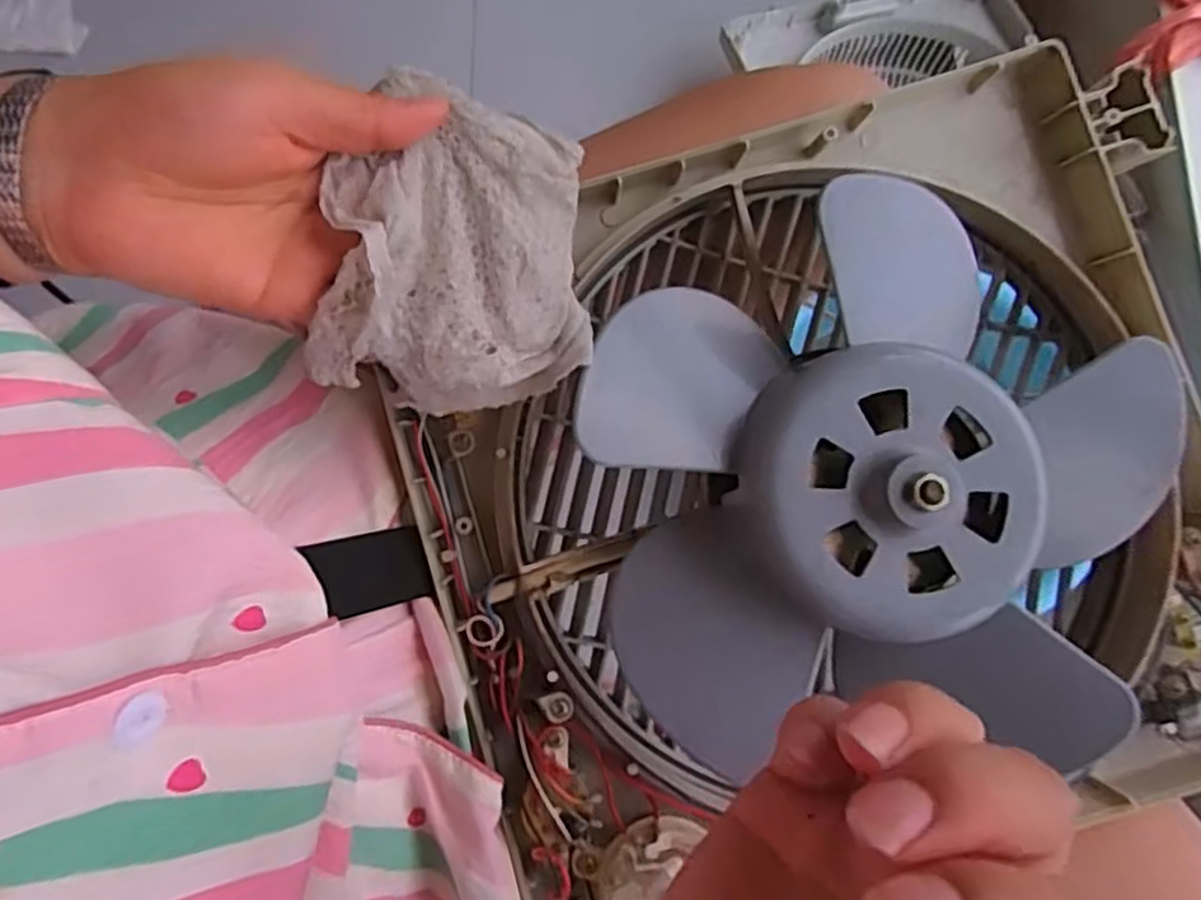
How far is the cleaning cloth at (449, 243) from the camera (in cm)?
29.1
